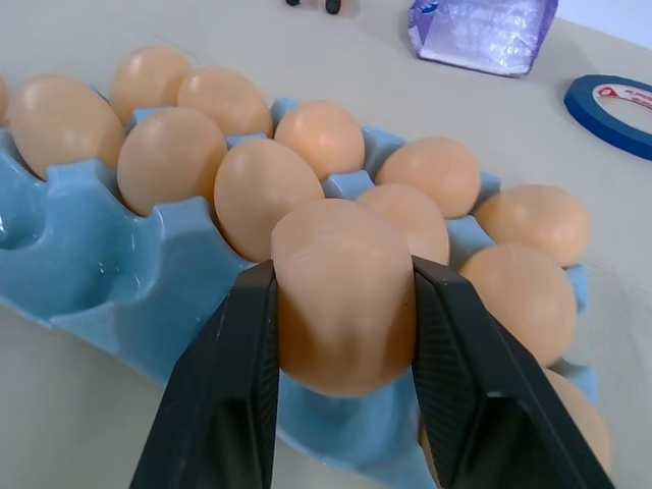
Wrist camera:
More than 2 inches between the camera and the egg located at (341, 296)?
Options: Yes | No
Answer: Yes
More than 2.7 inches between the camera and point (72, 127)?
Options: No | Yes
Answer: Yes
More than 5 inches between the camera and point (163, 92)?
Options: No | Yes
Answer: Yes
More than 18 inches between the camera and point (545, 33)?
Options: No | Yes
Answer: No
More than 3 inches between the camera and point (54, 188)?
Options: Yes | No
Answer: Yes
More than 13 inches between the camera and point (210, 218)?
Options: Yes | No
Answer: No
